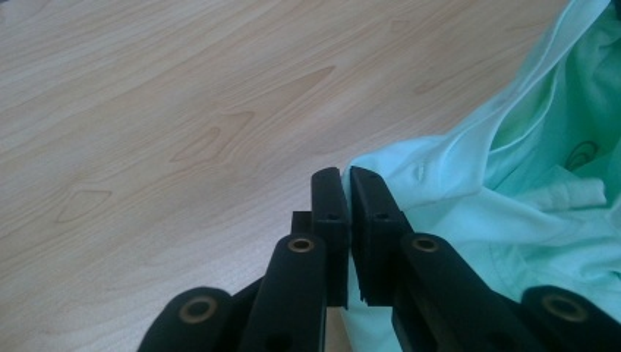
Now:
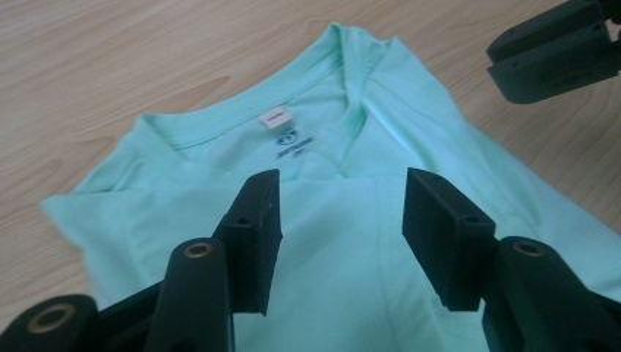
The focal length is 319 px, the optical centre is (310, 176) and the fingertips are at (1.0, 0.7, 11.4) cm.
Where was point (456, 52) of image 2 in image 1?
[511, 52]
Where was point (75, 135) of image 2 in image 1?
[224, 109]
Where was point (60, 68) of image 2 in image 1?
[202, 55]
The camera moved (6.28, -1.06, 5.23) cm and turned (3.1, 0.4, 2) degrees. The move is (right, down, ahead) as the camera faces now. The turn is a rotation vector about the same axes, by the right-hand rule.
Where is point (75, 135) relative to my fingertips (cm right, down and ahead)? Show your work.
Match in image 1: (224, 109)
Lens distortion: small
With the camera's turn undone = (224, 109) rotated by (-3.1, -0.4, -2) degrees = (220, 130)
Shift in x = 220 - 75 = 145 px
Pixels from centre = 220 - 310 = -90 px
Depth = (focal length * move right - pixels from centre * move ahead) / shift = (319 * 6.28 - (-90) * 5.23) / 145 = (2003.32 - (-470.7)) / 145 = 2474.02 / 145 = 17.1 cm
Right of the camera ~ -12.8 cm
Down from the camera ~ -2.2 cm
Offset = (right, down, depth) - fingertips = (-12.8, -2.2, 17.1) - (1.0, 0.7, 11.4) = (-13.8, -2.9, 5.7) cm
Is that point where the fingertips would close? no
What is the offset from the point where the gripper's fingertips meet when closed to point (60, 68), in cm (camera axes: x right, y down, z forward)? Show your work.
Match in image 1: (202, 55)
Lens distortion: small
With the camera's turn undone = (202, 55) rotated by (-3.1, -0.4, -2) degrees = (198, 78)
Shift in x = 198 - 60 = 138 px
Pixels from centre = 198 - 310 = -112 px
Depth = (focal length * move right - pixels from centre * move ahead) / shift = (319 * 6.28 - (-112) * 5.23) / 138 = (2003.32 - (-585.76)) / 138 = 2589.08 / 138 = 18.8 cm
Right of the camera ~ -14.9 cm
Down from the camera ~ -6.4 cm
Offset = (right, down, depth) - fingertips = (-14.9, -6.4, 18.8) - (1.0, 0.7, 11.4) = (-15.9, -7.1, 7.4) cm
Is that point where the fingertips would close? no
